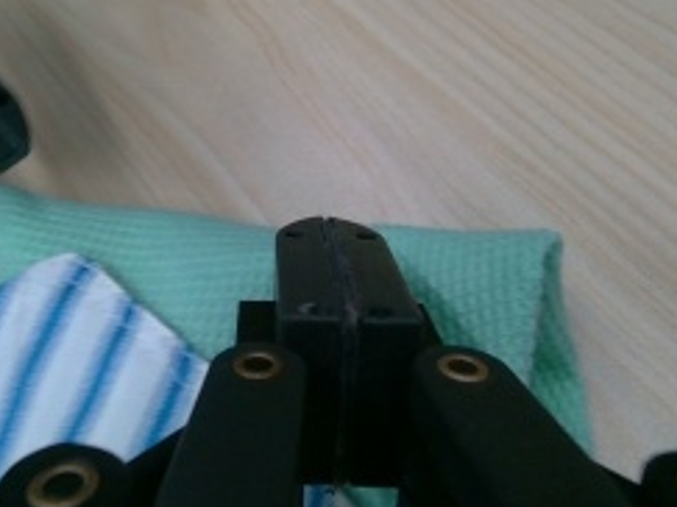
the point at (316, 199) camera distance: 6.1 inches
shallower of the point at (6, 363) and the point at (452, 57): the point at (6, 363)
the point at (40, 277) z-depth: 5.3 inches
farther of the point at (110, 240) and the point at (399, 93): the point at (399, 93)
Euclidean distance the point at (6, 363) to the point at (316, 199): 3.3 inches
